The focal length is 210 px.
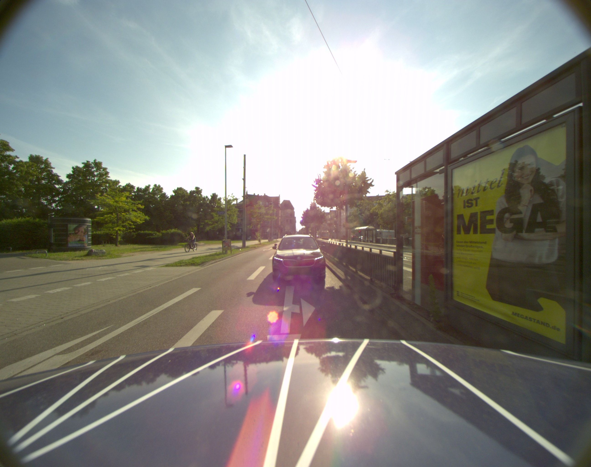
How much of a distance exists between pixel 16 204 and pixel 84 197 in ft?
23.1

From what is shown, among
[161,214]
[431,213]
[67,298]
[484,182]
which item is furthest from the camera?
[161,214]

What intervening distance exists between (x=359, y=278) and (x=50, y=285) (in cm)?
996

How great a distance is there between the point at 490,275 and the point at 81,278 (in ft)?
37.5

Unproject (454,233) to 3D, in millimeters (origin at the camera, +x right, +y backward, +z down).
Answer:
(1991, -2614, -29)

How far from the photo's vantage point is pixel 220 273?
9428mm

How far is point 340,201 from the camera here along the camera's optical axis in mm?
11505

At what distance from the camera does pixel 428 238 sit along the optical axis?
3377 millimetres

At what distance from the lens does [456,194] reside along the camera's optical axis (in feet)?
8.53

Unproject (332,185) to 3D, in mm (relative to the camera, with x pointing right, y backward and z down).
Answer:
(1875, -10909, -2668)

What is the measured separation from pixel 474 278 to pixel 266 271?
25.9 feet

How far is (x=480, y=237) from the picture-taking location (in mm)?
2255

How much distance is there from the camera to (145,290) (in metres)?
6.58

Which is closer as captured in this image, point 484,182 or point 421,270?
point 484,182

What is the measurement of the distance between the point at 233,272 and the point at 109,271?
5258 mm

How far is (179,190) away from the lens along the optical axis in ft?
156

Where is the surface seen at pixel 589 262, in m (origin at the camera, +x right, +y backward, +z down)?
(2.00, -1.41, 0.18)

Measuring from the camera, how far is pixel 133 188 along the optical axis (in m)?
37.6

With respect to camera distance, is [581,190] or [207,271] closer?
[581,190]

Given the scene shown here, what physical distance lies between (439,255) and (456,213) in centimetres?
78

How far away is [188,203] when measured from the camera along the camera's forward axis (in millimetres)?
45386

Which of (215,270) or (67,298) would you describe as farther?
(215,270)

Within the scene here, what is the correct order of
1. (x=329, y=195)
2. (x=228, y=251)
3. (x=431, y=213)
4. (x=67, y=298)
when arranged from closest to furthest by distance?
(x=431, y=213) → (x=67, y=298) → (x=329, y=195) → (x=228, y=251)
